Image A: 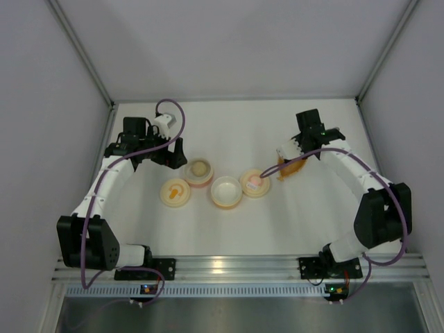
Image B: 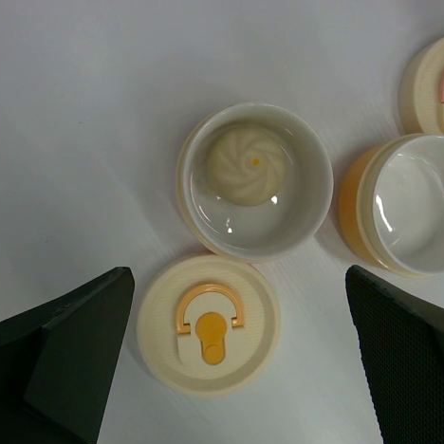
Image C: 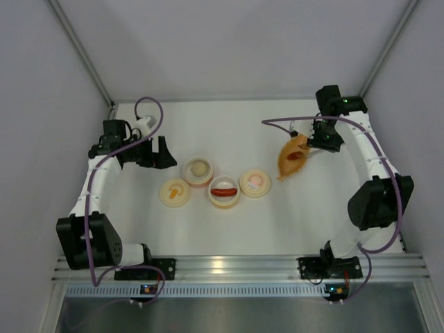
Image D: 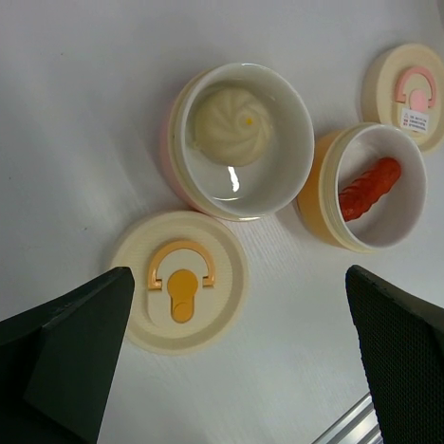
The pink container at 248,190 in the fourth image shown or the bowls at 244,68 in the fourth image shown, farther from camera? The pink container.
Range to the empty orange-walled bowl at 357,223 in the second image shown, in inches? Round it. Approximately 11 inches.
